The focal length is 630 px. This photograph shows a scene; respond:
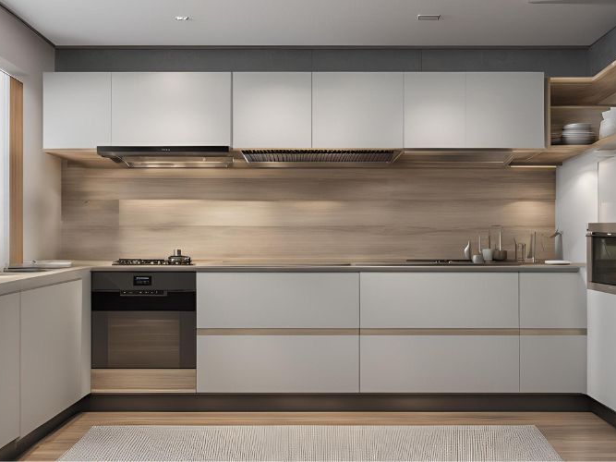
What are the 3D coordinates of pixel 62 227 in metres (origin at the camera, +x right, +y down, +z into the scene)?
(-1.87, -0.02, 4.74)

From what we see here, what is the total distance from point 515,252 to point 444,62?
1.51m

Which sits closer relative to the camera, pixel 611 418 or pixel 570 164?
pixel 611 418

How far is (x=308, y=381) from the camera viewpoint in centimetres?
409

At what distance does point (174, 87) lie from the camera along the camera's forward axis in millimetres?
4280

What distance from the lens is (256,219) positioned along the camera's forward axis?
480cm

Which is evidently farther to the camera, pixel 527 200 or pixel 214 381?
pixel 527 200

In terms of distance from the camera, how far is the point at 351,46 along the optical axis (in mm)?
4674

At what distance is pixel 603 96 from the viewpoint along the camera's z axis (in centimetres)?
460

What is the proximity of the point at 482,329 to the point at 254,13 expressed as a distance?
97.5 inches

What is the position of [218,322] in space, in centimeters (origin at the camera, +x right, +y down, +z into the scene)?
(-58, 59, 407)

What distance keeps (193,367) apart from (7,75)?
2252mm

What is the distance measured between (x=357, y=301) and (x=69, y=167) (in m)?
2.42

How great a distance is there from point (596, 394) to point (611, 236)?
101 cm

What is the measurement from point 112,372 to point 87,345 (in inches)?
9.5

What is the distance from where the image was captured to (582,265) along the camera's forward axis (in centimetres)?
417

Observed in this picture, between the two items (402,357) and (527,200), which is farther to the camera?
(527,200)

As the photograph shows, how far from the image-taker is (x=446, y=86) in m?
4.34

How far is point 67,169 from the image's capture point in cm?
474

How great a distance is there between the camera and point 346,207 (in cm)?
483

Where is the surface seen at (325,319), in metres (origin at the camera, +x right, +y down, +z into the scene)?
(0.11, 0.57, 4.10)
